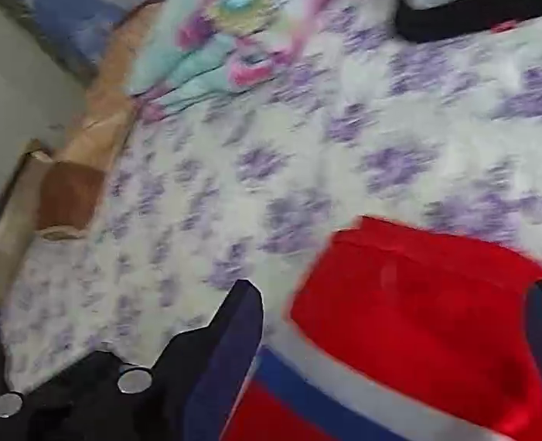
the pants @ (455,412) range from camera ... 6.4 inches
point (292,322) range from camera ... 10.5 inches
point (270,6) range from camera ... 18.3 inches
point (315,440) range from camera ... 8.6 inches
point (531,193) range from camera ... 8.8 inches
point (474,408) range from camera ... 6.2 inches
